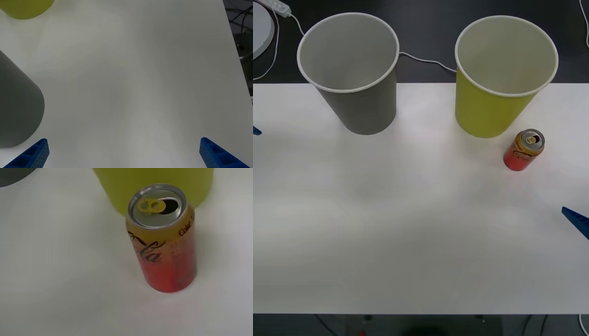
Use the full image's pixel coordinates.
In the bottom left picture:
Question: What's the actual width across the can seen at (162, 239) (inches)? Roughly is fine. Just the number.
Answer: 2

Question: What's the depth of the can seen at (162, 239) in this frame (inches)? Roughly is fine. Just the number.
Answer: 10

